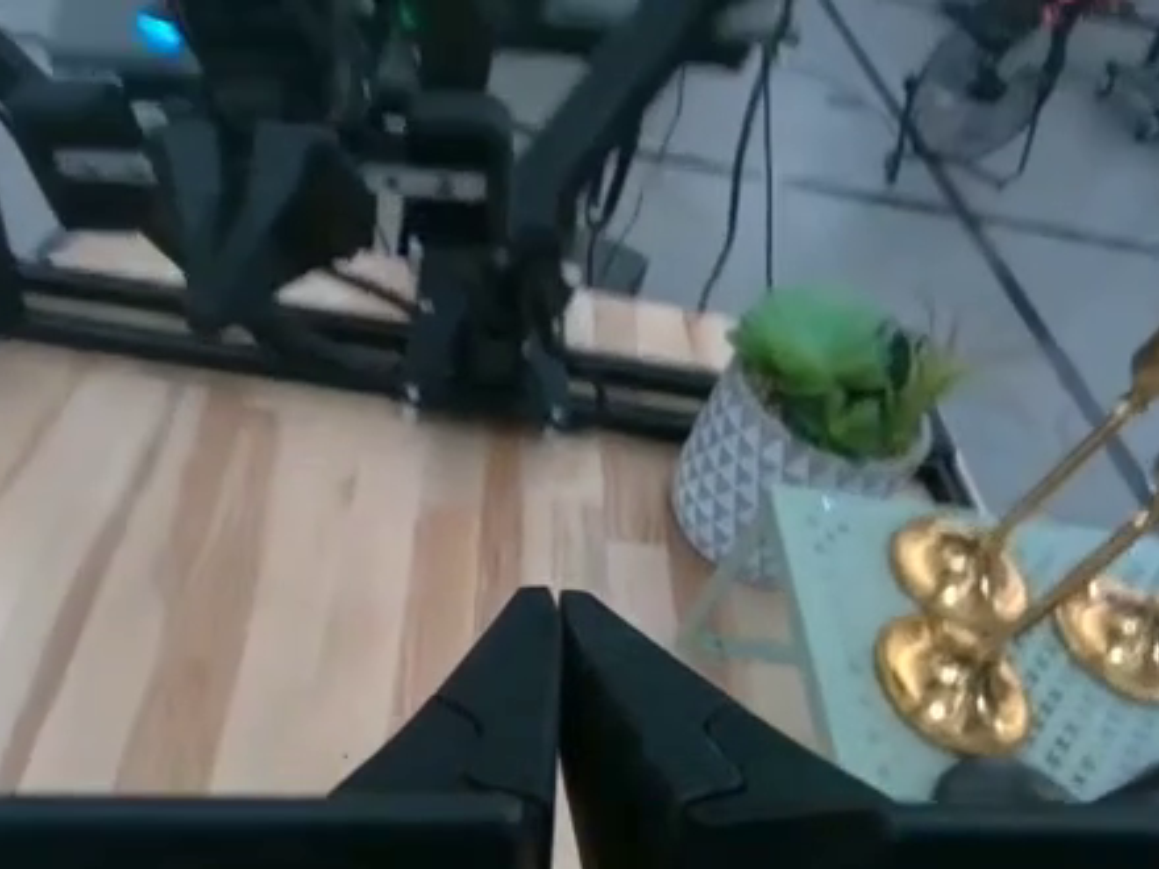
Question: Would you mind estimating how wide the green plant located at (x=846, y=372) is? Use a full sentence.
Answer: The estimated width of the green plant located at (x=846, y=372) is 12.1 centimetres.

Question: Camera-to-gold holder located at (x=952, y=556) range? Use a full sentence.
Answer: Relative to the camera, the gold holder located at (x=952, y=556) sits at a depth of 39.7 centimetres.

